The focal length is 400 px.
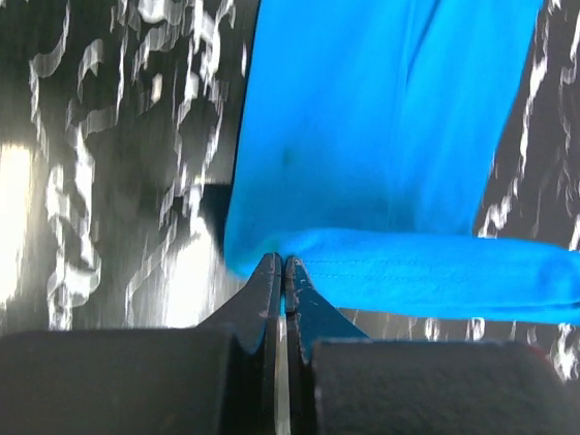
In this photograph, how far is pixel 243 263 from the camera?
0.895 ft

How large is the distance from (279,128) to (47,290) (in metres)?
0.18

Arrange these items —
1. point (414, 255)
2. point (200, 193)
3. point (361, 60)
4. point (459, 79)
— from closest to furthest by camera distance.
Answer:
1. point (414, 255)
2. point (200, 193)
3. point (361, 60)
4. point (459, 79)

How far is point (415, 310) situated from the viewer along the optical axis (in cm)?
22.5

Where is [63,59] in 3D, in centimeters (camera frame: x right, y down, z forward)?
(-13.1, -9.1, 23.0)

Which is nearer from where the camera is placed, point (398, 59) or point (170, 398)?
point (170, 398)

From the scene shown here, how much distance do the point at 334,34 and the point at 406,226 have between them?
15.3 centimetres

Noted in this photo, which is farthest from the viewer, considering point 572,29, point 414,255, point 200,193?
point 572,29

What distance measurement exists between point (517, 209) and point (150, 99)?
1.060ft

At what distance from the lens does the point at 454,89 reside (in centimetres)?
32.4

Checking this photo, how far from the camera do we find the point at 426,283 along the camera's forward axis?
21.6 cm

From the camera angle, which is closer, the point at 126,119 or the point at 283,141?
the point at 126,119

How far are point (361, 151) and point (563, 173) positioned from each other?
0.22m

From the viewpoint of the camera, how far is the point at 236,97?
266 mm

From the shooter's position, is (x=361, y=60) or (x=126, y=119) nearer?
(x=126, y=119)

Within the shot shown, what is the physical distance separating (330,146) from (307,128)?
0.071 feet

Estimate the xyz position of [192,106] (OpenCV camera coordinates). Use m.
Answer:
(-0.062, -0.071, 0.258)

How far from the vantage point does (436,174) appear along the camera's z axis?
33.0cm

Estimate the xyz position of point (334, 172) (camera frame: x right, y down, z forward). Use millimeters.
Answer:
(32, -33, 294)

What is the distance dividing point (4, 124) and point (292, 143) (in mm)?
171

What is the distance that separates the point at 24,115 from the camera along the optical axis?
22.7cm

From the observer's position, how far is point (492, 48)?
330 mm

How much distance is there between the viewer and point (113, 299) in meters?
0.26
